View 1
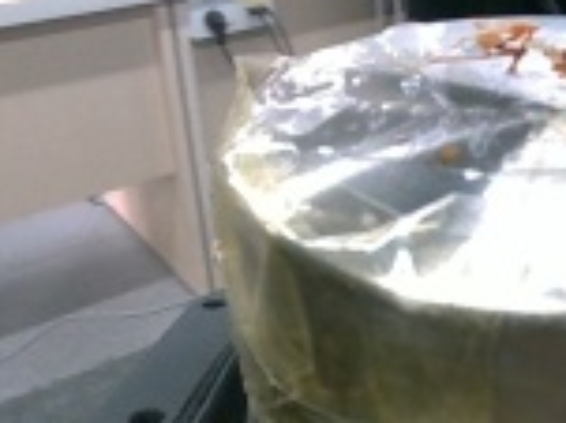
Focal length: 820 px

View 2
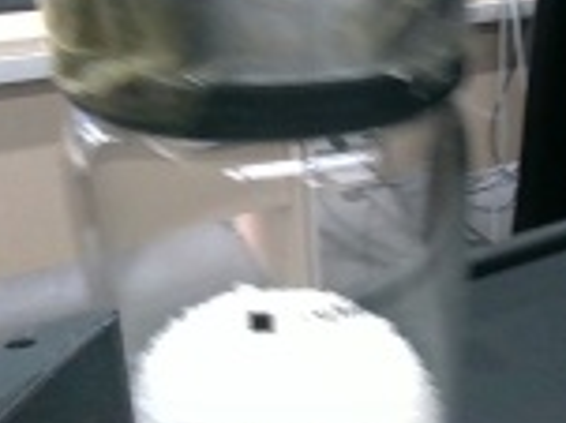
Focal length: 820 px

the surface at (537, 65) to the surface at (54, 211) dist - 91 cm.
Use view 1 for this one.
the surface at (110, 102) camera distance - 164 cm.
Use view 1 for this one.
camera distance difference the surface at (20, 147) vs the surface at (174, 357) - 152 cm.
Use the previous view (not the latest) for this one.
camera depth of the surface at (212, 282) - 189 cm.
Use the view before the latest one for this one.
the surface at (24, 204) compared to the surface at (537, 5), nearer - The surface at (537, 5).
